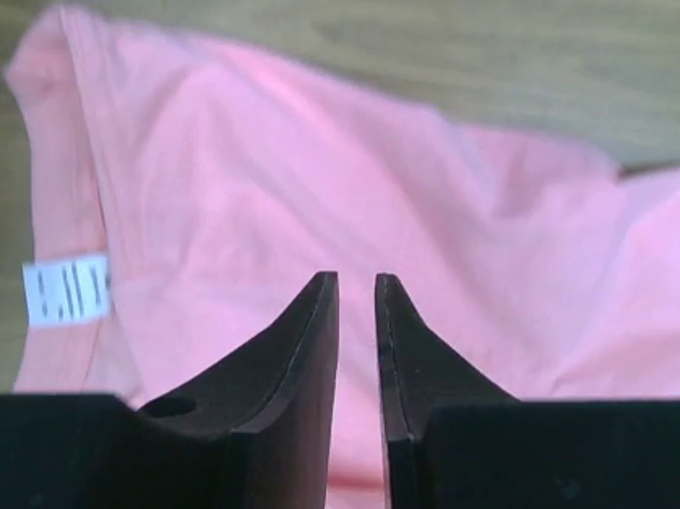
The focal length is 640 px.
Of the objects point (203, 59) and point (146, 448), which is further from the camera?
point (203, 59)

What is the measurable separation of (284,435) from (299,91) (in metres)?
0.198

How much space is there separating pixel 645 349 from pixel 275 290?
0.164 m

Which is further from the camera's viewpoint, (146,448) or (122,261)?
(122,261)

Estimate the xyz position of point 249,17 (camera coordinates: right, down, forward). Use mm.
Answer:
(-36, -95, 250)

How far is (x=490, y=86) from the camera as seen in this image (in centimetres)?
25.9

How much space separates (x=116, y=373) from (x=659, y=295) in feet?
0.764

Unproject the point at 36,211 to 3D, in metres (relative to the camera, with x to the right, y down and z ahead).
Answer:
(-0.119, -0.017, 0.257)

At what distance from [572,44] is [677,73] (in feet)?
0.164

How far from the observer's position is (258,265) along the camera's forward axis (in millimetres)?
262

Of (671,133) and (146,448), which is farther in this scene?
(671,133)

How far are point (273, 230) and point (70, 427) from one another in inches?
8.95

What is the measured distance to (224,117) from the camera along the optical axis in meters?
0.253

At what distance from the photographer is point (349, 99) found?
255 mm

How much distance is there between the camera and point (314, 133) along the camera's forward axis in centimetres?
25.6

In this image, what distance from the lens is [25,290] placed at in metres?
0.262

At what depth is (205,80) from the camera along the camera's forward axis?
25.1 cm

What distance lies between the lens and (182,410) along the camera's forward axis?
7.4cm

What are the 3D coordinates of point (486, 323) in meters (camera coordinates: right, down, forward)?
(0.063, 0.029, 0.272)

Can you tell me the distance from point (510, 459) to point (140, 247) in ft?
0.791

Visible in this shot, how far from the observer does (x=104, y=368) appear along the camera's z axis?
26.5 centimetres
